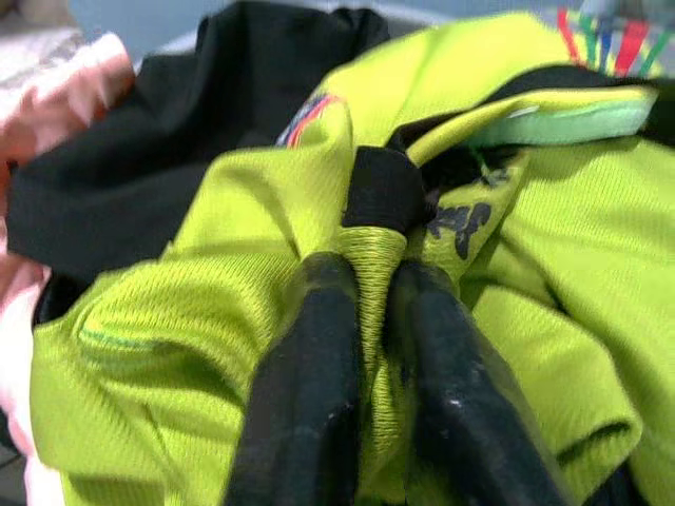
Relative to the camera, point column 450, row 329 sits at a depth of 6.5 cm.
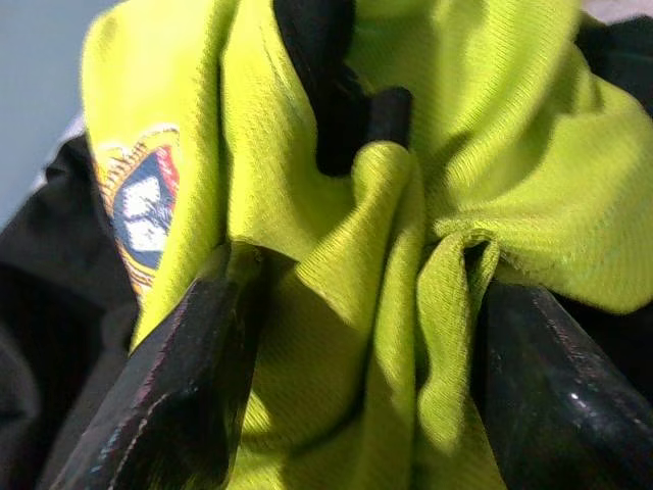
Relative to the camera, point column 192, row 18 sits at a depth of 9.9 cm.
